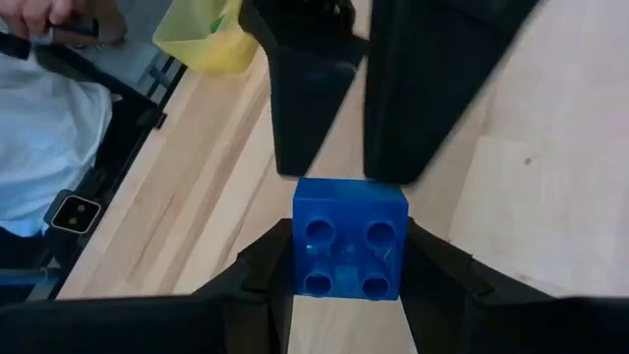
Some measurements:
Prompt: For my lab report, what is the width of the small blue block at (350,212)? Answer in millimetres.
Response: About 30 mm.

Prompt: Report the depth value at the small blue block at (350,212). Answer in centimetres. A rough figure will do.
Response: About 8 cm.

